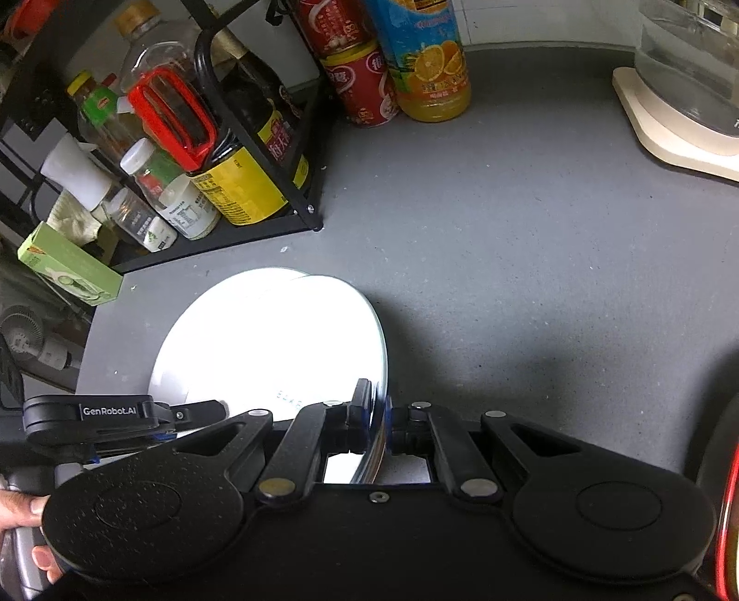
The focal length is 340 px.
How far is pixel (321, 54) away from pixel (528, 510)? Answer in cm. 36.9 centimetres
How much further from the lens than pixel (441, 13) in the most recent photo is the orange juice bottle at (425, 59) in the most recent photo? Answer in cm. 3.7 centimetres
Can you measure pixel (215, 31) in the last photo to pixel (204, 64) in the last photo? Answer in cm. 3.3 centimetres
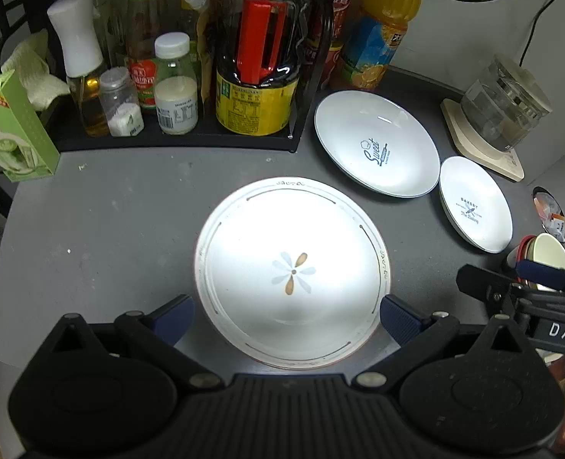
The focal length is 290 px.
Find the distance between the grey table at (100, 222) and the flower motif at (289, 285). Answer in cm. 22.7 centimetres
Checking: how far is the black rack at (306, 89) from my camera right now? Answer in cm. 27.2 centimetres
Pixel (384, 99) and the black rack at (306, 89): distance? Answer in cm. 20.3 centimetres
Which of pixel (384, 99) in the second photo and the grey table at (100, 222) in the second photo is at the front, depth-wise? The grey table at (100, 222) in the second photo
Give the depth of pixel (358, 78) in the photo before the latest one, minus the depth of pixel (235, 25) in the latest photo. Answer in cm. 5.9 centimetres
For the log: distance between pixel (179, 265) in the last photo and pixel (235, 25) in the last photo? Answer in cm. 25.4 centimetres
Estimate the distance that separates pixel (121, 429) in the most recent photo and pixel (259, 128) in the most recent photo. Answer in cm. 32.4 centimetres
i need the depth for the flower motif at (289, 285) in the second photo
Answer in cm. 28.6 centimetres
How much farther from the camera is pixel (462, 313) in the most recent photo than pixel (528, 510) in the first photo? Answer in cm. 26.7 centimetres
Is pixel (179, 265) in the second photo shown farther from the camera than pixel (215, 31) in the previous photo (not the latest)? Yep
